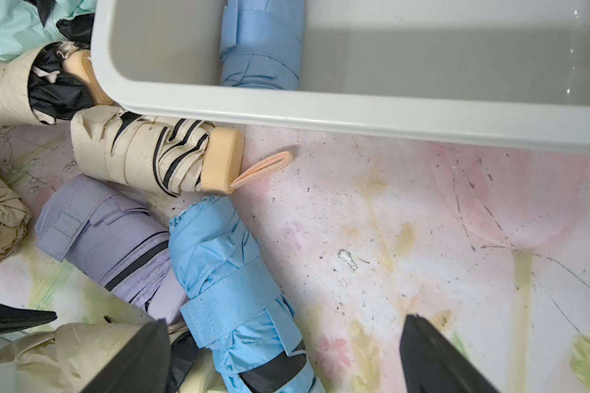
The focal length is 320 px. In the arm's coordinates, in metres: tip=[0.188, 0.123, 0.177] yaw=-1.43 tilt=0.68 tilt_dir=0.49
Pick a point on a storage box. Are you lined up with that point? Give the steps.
Storage box: pixel (373, 124)
Spot straight below the gripper: (339, 260)
Gap right in the picture ~ 0.027 m
Gap up in the picture ~ 0.065 m
Picture right, in the arm's axes = (cos(yaw), sin(yaw)) = (cos(-1.43), sin(-1.43)) = (0.140, -0.990)
Picture up, in the arm's axes = (-sin(yaw), cos(yaw)) = (0.990, 0.140)
Move = gap right * picture right + gap up * picture up = 0.027 * (0.140, -0.990) + 0.065 * (0.990, 0.140) = (0.068, -0.018) m
Goal = tip + move = (0.188, 0.123) + (0.068, -0.018) = (0.256, 0.105) m
Distance to move = sqrt(0.068**2 + (-0.018)**2) = 0.070 m
Lined up (within 0.02 m)? 0.070 >= 0.02, so no
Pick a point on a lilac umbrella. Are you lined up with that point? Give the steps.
Lilac umbrella: pixel (110, 242)
Spot straight below the gripper: (339, 260)
Gap right in the picture ~ -0.192 m
Gap up in the picture ~ 0.009 m
Picture right, in the arm's axes = (cos(yaw), sin(yaw)) = (cos(-1.43), sin(-1.43)) = (0.140, -0.990)
Picture up, in the arm's axes = (-sin(yaw), cos(yaw)) = (0.990, 0.140)
Move = gap right * picture right + gap up * picture up = -0.192 * (0.140, -0.990) + 0.009 * (0.990, 0.140) = (-0.018, 0.191) m
Goal = tip + move = (0.188, 0.123) + (-0.018, 0.191) = (0.170, 0.314) m
Distance to move = sqrt((-0.018)**2 + 0.191**2) = 0.192 m
Lined up (within 0.02 m)? 0.192 >= 0.02, so no
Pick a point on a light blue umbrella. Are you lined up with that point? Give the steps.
Light blue umbrella: pixel (240, 301)
Spot straight below the gripper: (339, 260)
Gap right in the picture ~ -0.064 m
Gap up in the picture ~ -0.022 m
Picture right, in the arm's axes = (cos(yaw), sin(yaw)) = (cos(-1.43), sin(-1.43)) = (0.140, -0.990)
Picture up, in the arm's axes = (-sin(yaw), cos(yaw)) = (0.990, 0.140)
Move = gap right * picture right + gap up * picture up = -0.064 * (0.140, -0.990) + (-0.022) * (0.990, 0.140) = (-0.031, 0.060) m
Goal = tip + move = (0.188, 0.123) + (-0.031, 0.060) = (0.157, 0.183) m
Distance to move = sqrt((-0.031)**2 + 0.060**2) = 0.068 m
Lined up (within 0.02 m)? 0.068 >= 0.02, so no
